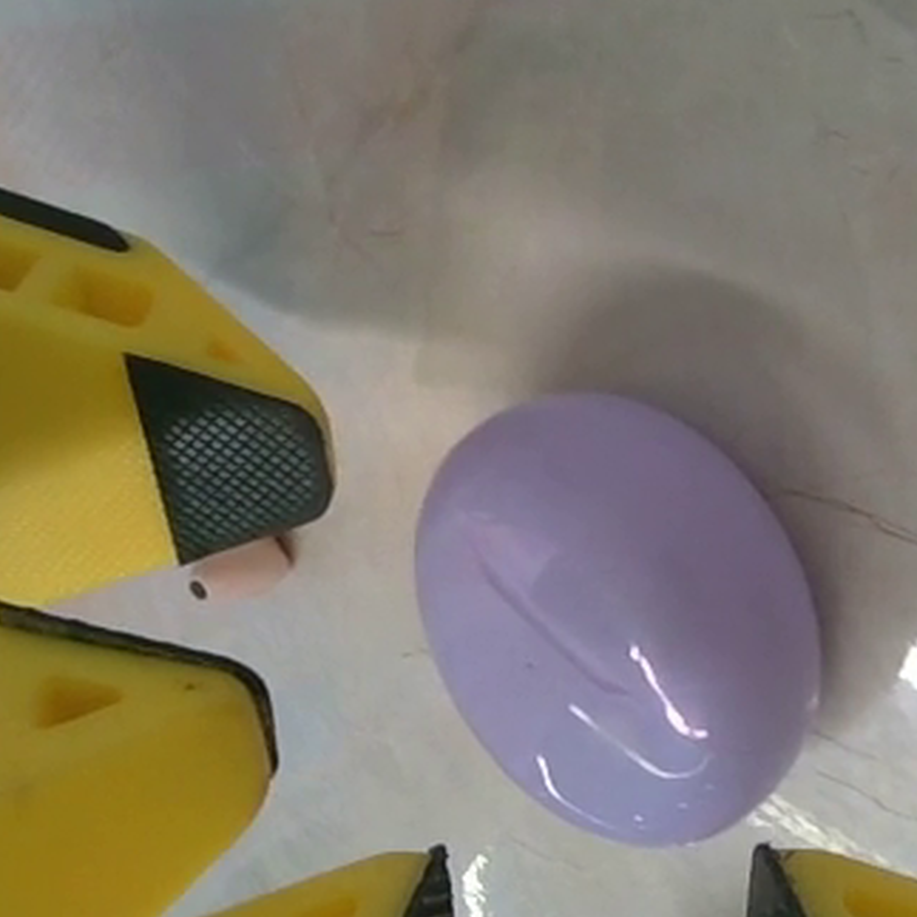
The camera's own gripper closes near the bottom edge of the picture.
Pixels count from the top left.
The approach-axis offset between the TCP and the purple charging case at (617, 614) is 2cm.
